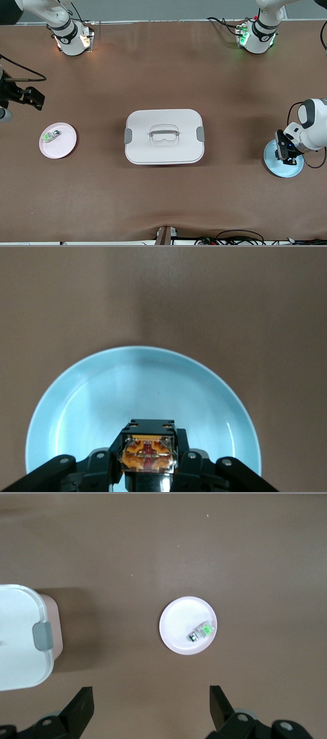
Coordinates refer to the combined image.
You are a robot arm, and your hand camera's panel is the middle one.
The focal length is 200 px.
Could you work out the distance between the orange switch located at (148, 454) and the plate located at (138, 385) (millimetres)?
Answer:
About 64 mm.
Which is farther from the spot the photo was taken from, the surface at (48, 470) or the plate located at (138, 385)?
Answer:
Probably the plate located at (138, 385).
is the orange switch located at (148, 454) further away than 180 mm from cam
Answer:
no
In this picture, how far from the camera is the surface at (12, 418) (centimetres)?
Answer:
I'd say 18.7 cm.
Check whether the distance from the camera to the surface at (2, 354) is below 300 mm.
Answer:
yes
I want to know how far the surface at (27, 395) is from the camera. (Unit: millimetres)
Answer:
Around 184 mm.
